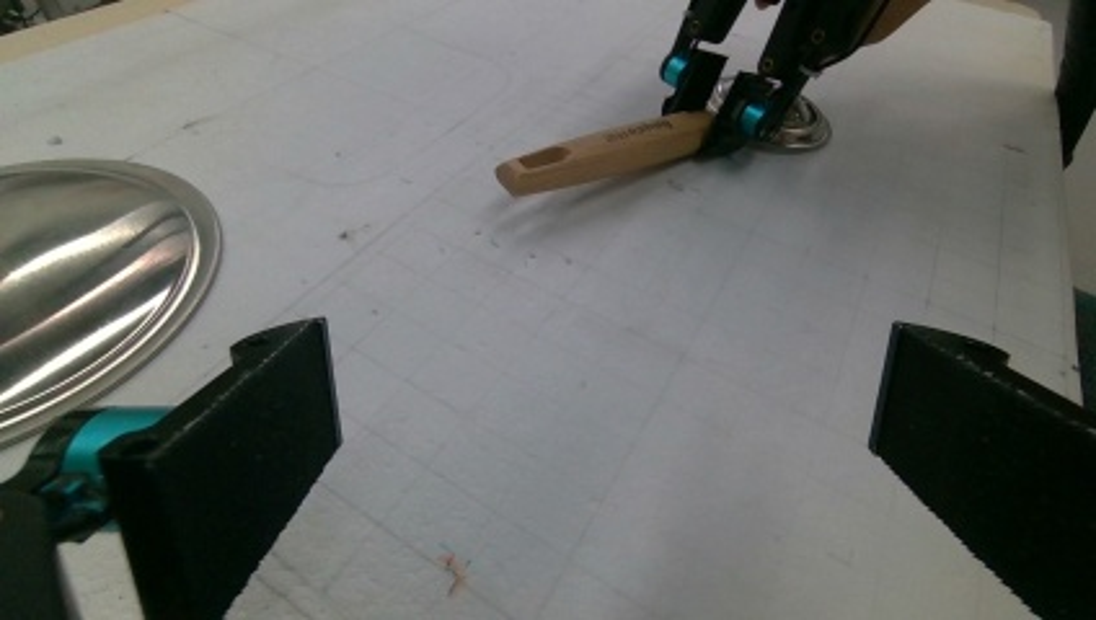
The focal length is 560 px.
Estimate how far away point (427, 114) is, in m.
0.29
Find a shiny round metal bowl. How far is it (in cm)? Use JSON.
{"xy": [107, 226], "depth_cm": 21.0}
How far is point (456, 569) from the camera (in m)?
0.14
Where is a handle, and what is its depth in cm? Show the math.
Position in the image: (642, 145)
Edges: (601, 133), (611, 173)
Apparent size = √((611 - 601)² + (173 - 133)²) = 41 px
Real size ≈ 1.8 cm
Depth = focal length × real size / apparent size = 560 × 1.8 / 41 = 24.6 cm
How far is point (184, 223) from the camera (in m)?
0.22
